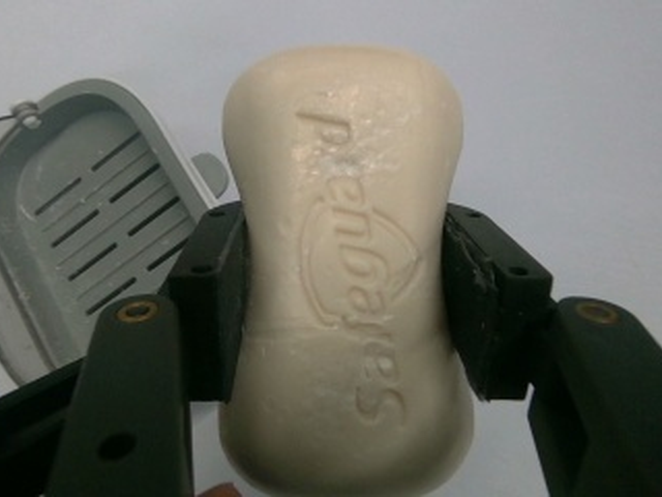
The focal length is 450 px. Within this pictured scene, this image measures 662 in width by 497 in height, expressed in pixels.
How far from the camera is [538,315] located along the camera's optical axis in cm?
7.2

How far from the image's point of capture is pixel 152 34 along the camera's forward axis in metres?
0.229

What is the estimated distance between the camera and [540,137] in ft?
0.754

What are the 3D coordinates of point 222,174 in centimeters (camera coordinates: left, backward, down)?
(4.1, -16.8, -2.8)

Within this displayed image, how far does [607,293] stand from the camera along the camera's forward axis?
21.4cm

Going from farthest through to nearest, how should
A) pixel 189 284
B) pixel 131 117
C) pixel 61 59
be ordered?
pixel 61 59 > pixel 131 117 > pixel 189 284

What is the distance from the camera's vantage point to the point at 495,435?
0.195 metres

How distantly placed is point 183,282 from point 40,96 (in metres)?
0.207

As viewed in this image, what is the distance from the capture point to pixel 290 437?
76 mm

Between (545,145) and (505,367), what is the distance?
187 mm

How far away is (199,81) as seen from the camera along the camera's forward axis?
8.84 inches

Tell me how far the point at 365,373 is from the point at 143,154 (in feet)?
0.456

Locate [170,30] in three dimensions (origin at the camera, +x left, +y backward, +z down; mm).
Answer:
(84, -230, -114)

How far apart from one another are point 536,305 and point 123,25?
0.804 ft

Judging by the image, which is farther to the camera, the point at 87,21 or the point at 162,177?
the point at 87,21

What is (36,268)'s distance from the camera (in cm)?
17.3

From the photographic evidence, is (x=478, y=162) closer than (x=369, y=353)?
No

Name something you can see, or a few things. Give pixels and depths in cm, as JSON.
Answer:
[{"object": "grey soap dish", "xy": [63, 232], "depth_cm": 17.6}]
